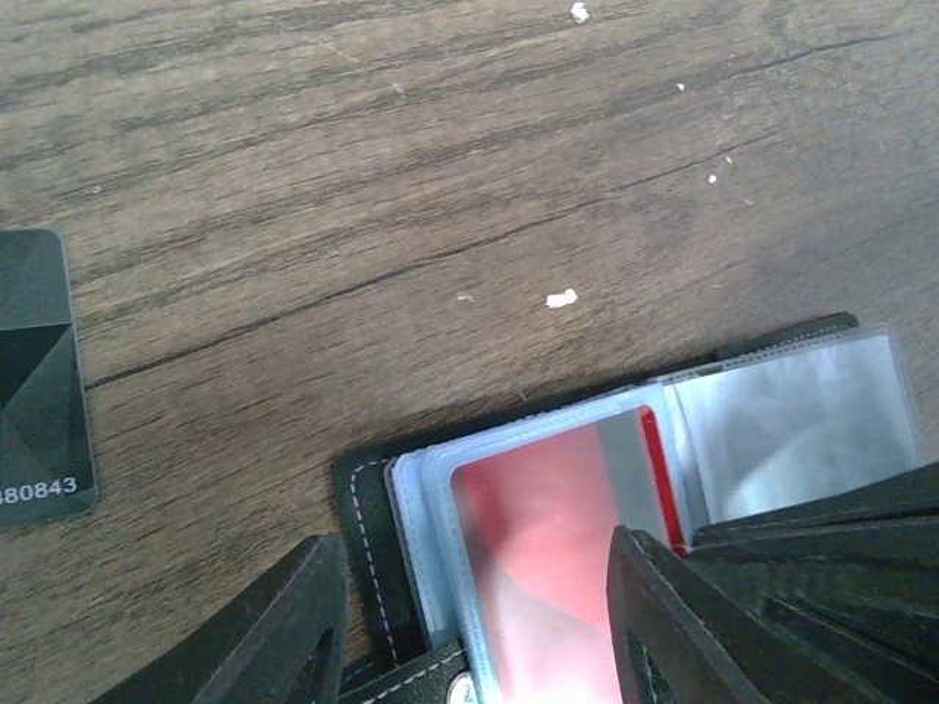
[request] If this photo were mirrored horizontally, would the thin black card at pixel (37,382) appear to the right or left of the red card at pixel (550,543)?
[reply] Right.
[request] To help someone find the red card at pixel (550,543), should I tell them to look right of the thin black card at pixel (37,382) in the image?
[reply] Yes.
